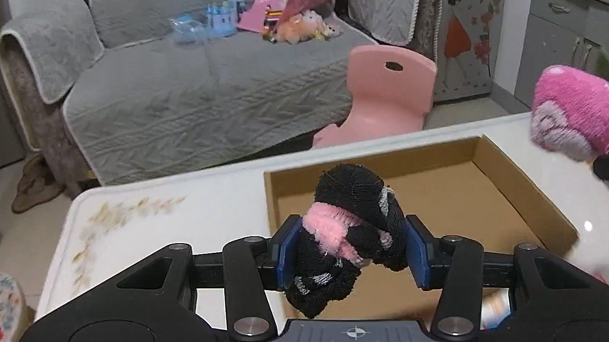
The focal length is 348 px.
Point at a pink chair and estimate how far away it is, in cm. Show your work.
Pixel: (384, 99)
Edge pixels: (351, 95), (423, 126)
Apparent size = √((423 - 351)² + (126 - 95)²) = 78 px
Physical size ≈ 23.4 cm
Distance = focal length × physical size / apparent size = 348 × 23.4 / 78 = 104.4 cm
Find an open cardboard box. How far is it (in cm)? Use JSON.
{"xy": [449, 196], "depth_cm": 44.9}
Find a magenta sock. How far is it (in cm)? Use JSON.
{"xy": [588, 117], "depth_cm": 19.0}
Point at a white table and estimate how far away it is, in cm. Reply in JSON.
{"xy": [172, 223], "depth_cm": 40.2}
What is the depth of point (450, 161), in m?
0.500
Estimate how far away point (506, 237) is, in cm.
38.6
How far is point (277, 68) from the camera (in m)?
1.053
